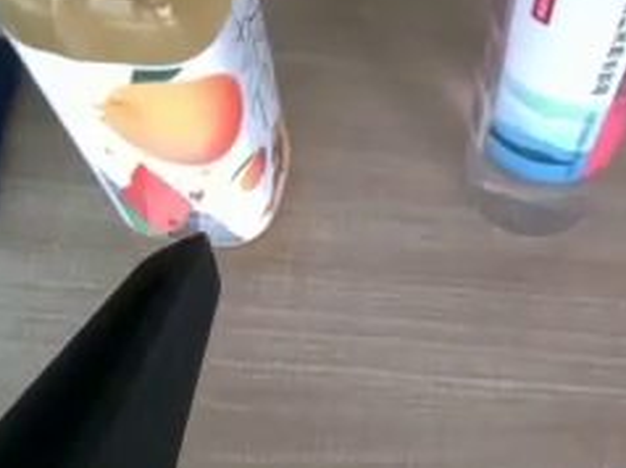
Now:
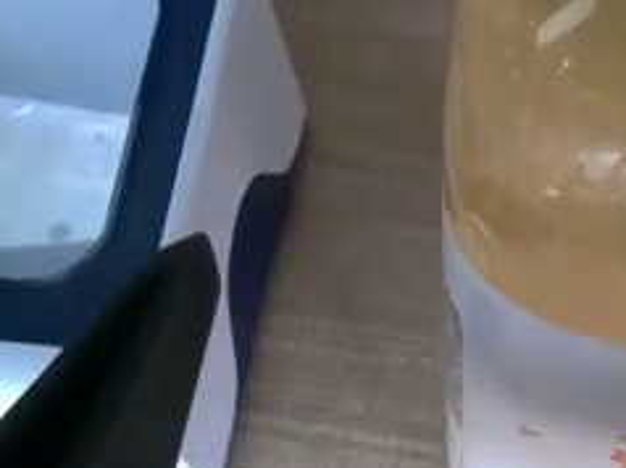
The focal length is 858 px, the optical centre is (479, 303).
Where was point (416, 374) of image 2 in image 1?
hidden
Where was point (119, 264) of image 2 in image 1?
out of view
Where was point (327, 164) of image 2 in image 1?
hidden
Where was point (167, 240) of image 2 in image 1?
out of view
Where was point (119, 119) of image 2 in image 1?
out of view
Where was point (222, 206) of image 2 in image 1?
out of view
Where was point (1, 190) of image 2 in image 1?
out of view
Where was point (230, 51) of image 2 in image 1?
out of view
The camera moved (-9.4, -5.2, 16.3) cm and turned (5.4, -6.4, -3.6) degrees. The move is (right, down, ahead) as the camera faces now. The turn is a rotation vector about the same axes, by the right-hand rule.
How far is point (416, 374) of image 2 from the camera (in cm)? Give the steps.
Same point in image 1: hidden, so can't triangulate
Estimated depth ≈ 19.9 cm
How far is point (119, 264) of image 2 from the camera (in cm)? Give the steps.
Same point in image 1: out of view, so can't triangulate
Estimated depth ≈ 14.5 cm
